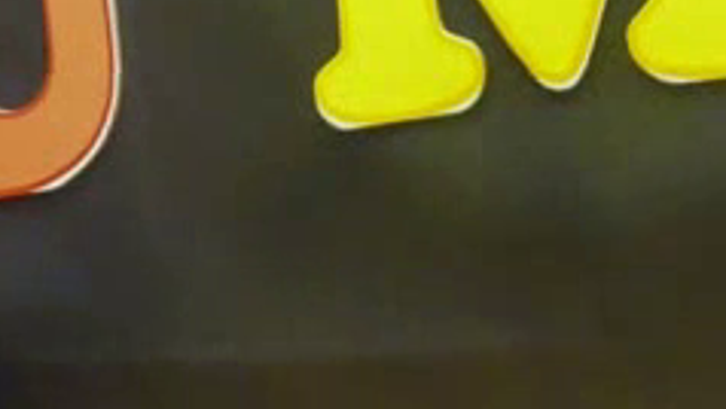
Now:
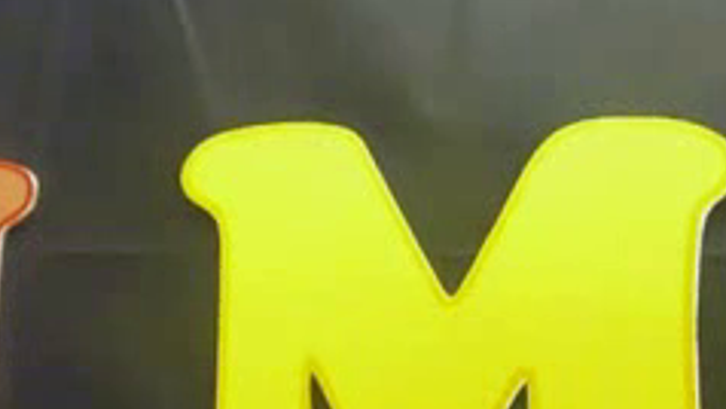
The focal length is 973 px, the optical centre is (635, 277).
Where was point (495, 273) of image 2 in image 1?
out of view
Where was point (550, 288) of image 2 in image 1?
out of view
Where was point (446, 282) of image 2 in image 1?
out of view
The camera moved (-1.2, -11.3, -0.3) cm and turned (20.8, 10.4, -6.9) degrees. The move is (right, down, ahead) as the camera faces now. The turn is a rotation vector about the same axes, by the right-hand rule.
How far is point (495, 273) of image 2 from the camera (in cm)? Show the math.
Match in image 1: out of view, so can't triangulate
Estimated depth ≈ 56.4 cm
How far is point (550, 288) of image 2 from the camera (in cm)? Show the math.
Match in image 1: out of view, so can't triangulate
Estimated depth ≈ 56.1 cm
